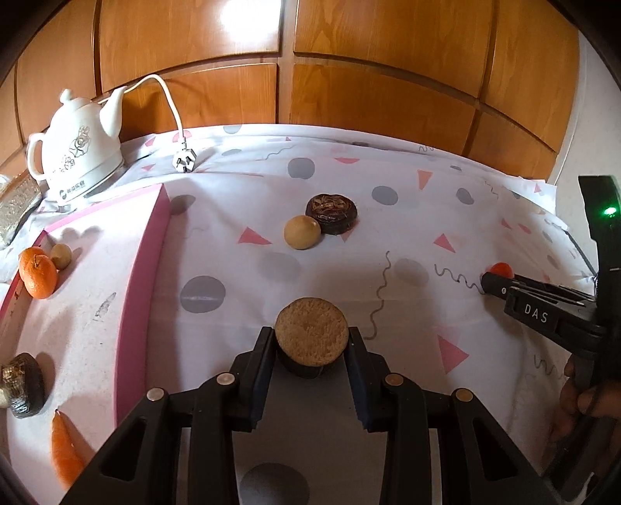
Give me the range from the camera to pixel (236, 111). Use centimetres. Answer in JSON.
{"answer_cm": 32.6}
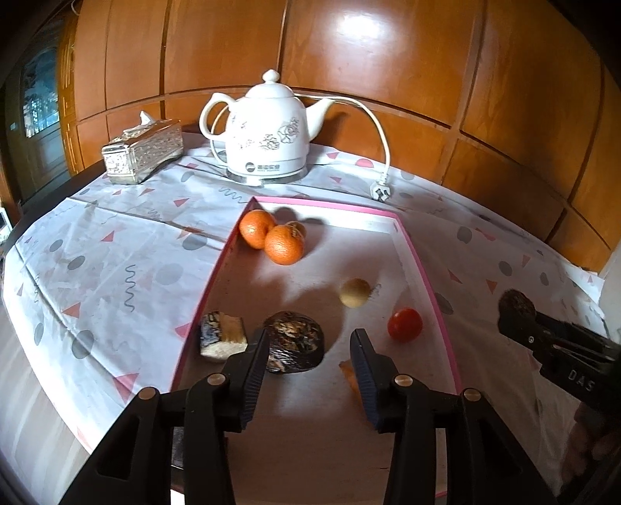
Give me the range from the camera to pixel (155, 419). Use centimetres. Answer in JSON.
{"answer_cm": 5.2}
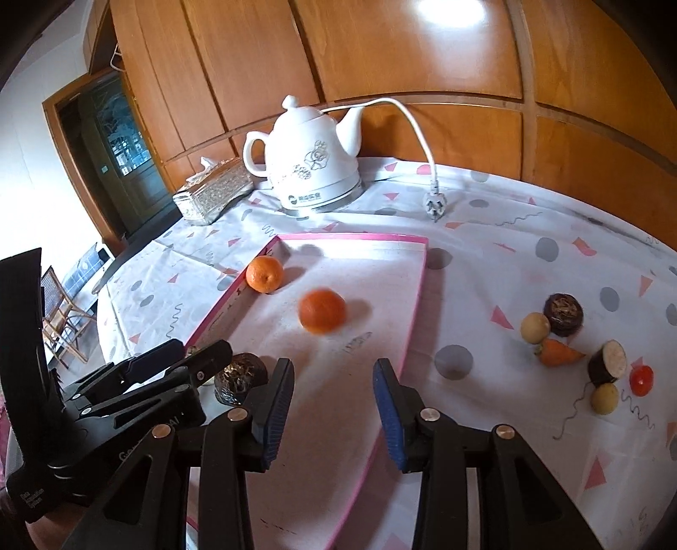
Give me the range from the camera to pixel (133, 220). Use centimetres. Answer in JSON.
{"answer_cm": 298.3}
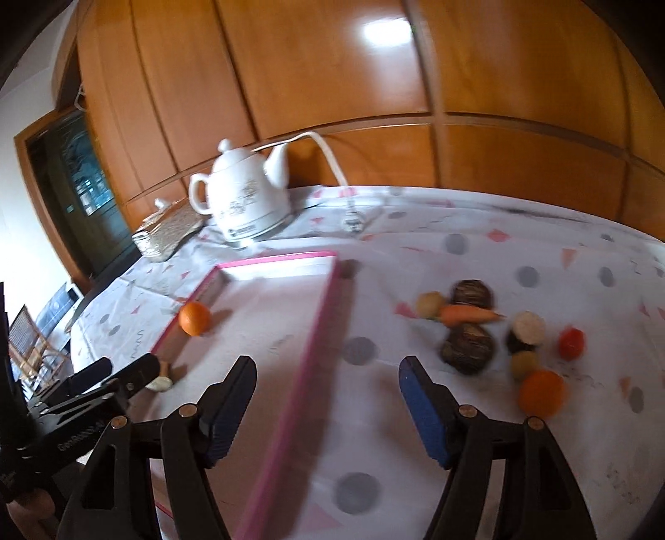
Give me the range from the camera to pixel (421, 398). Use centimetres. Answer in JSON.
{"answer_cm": 8.8}
